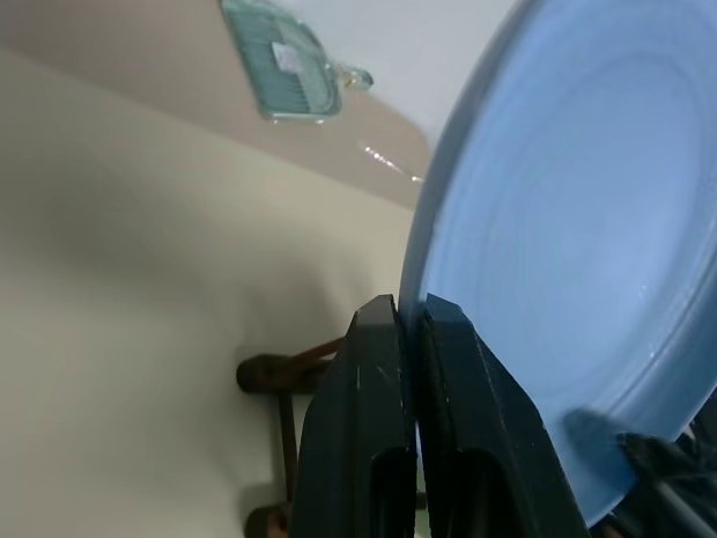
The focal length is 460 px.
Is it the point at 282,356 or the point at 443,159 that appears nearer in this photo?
the point at 443,159

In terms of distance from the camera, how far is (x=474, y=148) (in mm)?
77

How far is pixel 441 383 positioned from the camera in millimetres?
68

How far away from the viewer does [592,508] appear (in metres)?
0.17

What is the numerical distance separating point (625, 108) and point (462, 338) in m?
0.10

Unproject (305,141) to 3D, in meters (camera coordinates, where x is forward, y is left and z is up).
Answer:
(0.502, 0.058, 0.140)

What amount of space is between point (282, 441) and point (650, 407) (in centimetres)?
22.2

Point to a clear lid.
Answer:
(279,72)

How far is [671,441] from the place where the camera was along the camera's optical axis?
0.678 feet

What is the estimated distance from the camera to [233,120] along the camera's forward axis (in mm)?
415

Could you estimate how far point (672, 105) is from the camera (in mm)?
138

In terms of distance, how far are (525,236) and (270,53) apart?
44.8 centimetres

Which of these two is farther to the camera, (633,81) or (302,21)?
(302,21)

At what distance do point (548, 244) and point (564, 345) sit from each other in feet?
0.15

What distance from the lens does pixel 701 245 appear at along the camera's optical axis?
0.18 metres

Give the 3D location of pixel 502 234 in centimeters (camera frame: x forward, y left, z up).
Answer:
(11.8, -3.7, 0.9)

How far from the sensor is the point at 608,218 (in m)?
0.14

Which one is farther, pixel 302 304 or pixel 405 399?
pixel 302 304
